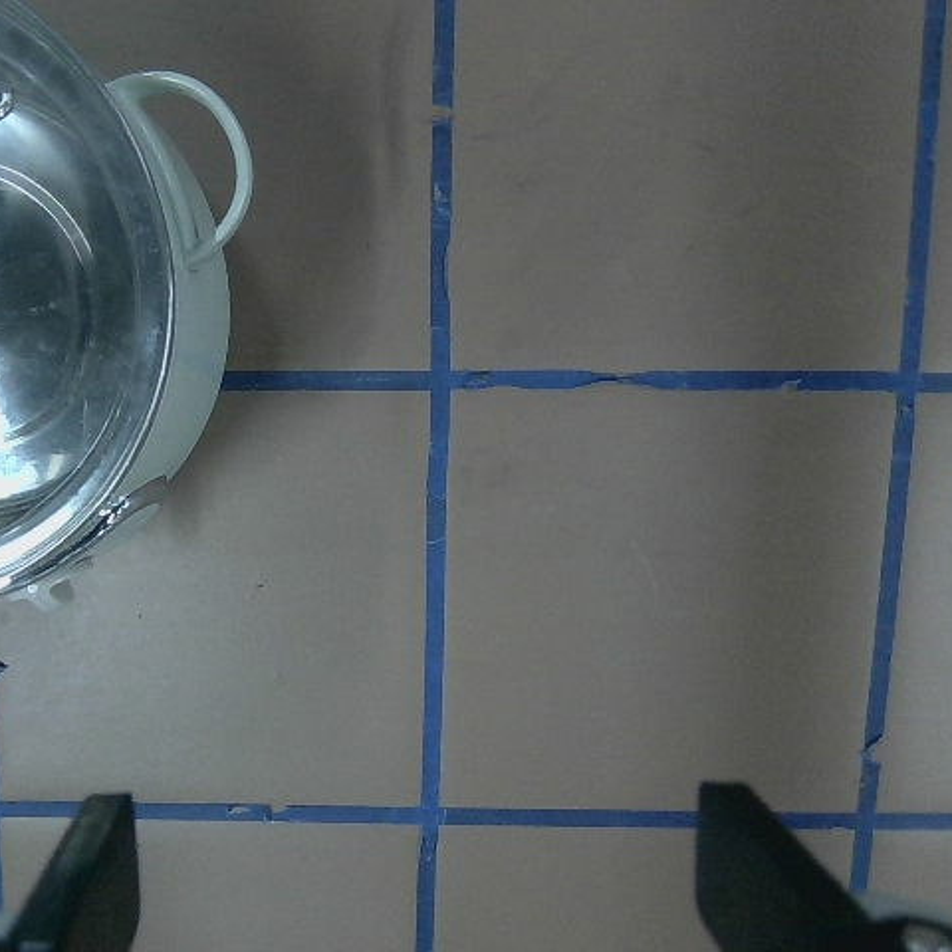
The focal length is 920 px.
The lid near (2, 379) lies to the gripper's left.
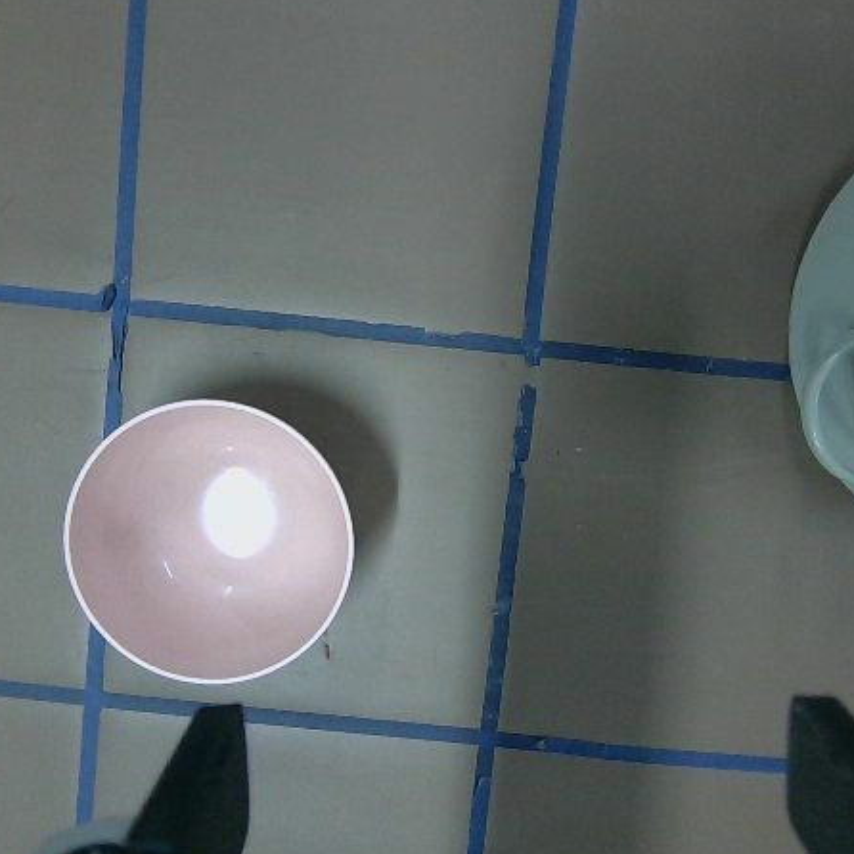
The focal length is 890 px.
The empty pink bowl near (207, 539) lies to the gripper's left.
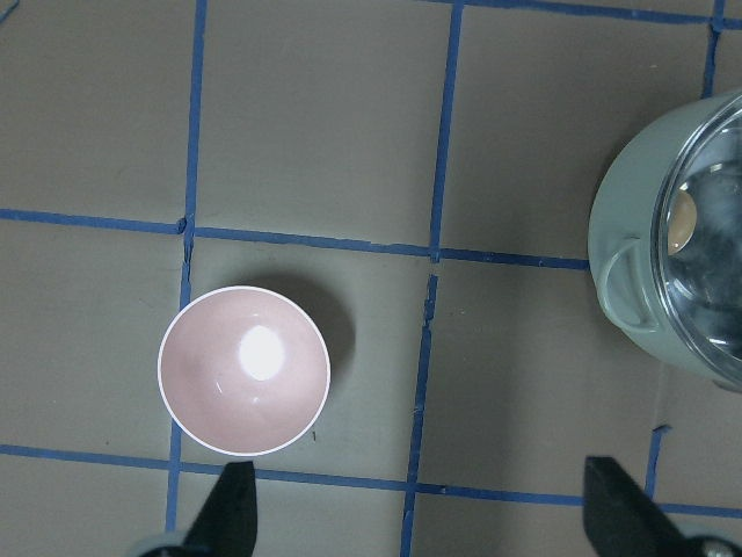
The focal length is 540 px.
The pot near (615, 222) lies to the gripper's right.
